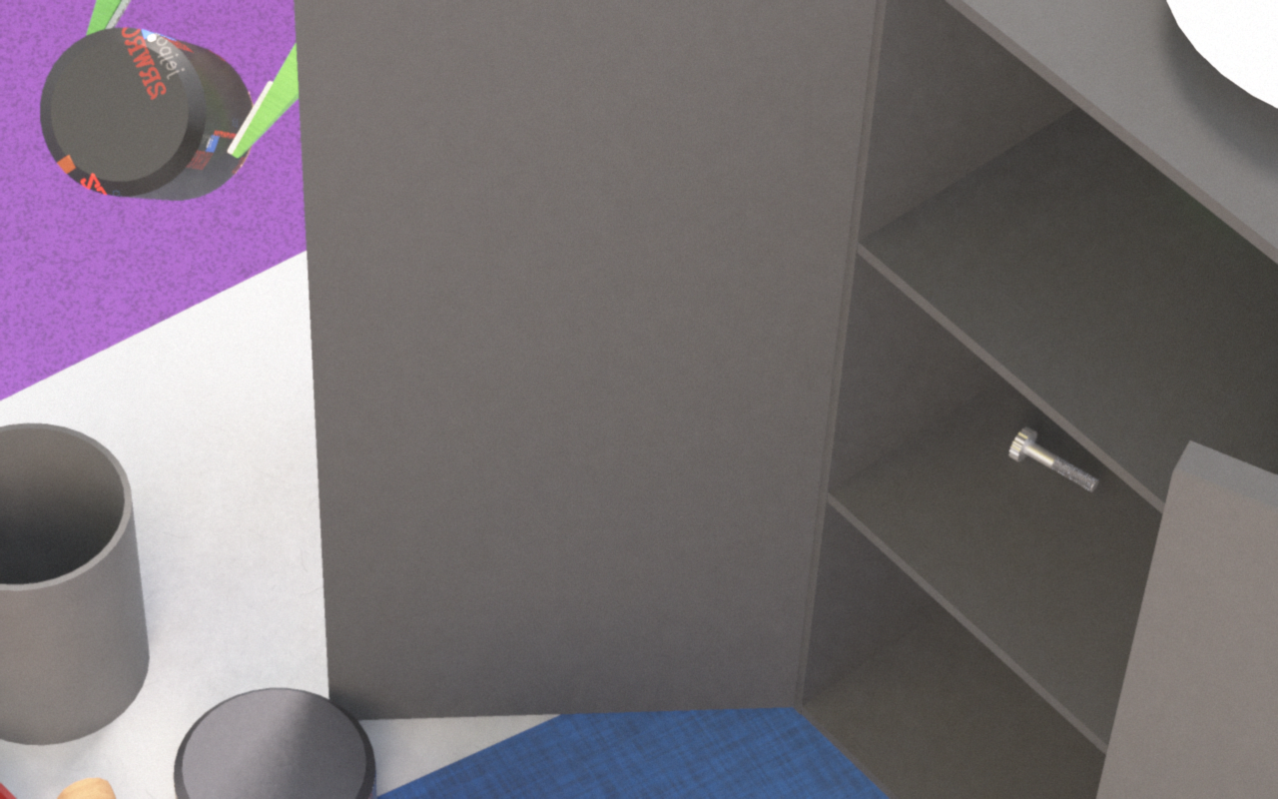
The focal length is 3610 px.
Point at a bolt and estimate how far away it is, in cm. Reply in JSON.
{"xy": [1048, 458], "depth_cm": 147.1}
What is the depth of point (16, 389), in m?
2.808
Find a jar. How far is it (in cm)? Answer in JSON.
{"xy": [144, 115], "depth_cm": 144.7}
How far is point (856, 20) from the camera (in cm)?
126.9
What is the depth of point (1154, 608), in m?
1.143
